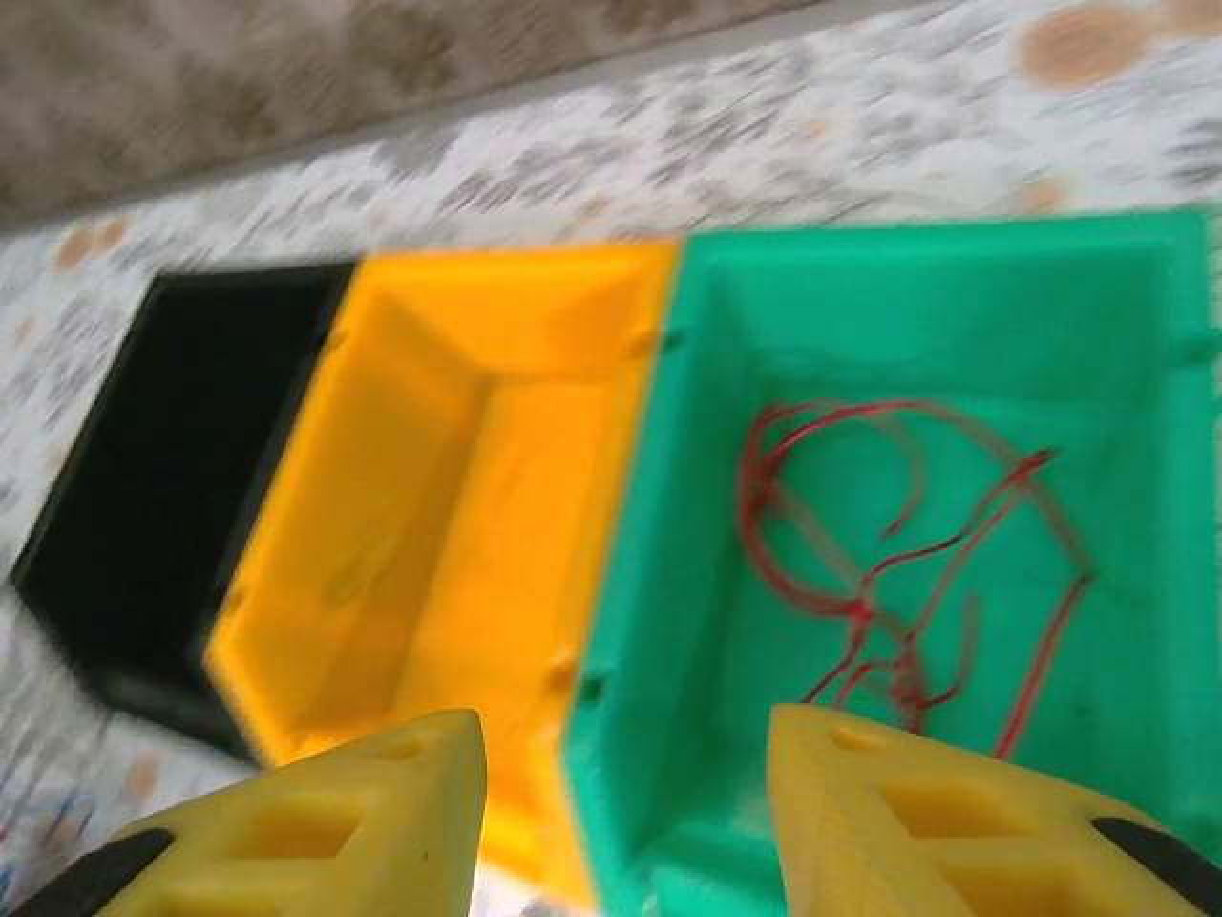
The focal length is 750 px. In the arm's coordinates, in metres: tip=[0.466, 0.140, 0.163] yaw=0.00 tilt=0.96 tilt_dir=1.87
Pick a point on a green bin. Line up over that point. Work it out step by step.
Green bin: pixel (917, 239)
Spot straight below the gripper: (822, 785)
Error right in the picture ≈ 0.053 m
Error up in the picture ≈ 0.115 m
Picture right, in the arm's axes = (cos(yaw), sin(yaw)) = (cos(0.00), sin(0.00)) = (1.000, 0.000)
Picture up, in the arm's axes = (-sin(yaw), cos(yaw)) = (0.000, 1.000)
Move = error right × picture right + error up × picture up = 0.053 × (1.000, 0.000) + 0.115 × (0.000, 1.000) = (0.053, 0.115) m
Target = tip + move = (0.466, 0.140) + (0.053, 0.115) = (0.519, 0.255) m
Length of the move = √(0.053² + 0.115²) = 0.127 m
Lined up already (within 0.02 m)? 0.127 ≥ 0.02, so no
